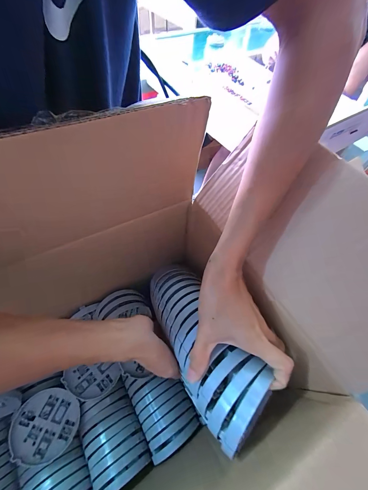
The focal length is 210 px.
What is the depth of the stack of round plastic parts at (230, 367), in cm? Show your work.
Edges: (153, 276), (256, 422)
Real size ≈ 25.2 cm
Apparent size = √((256 - 153)² + (422 - 276)²) = 179 px
Distance from the camera = focal length · real size / apparent size = 210 · 25.2 / 179 = 29.6 cm
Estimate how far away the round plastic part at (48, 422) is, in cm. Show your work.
Edges: (45, 389), (45, 465)
Real size ≈ 13.7 cm
Apparent size = 465 - 389 = 76 px
Distance from the camera = focal length · real size / apparent size = 210 · 13.7 / 76 = 37.9 cm
